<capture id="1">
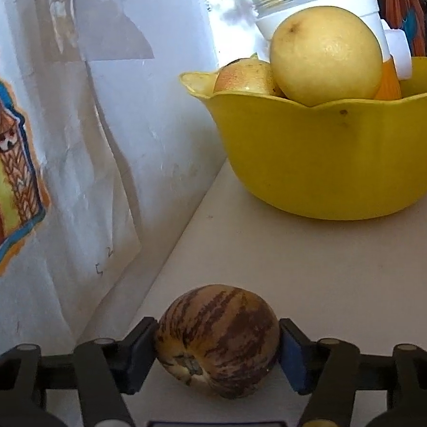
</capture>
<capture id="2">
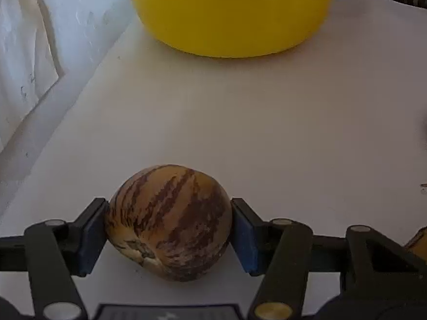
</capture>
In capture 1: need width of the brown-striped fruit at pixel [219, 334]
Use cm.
4.9 centimeters

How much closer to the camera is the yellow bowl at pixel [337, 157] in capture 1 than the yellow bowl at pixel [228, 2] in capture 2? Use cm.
4.4 centimeters

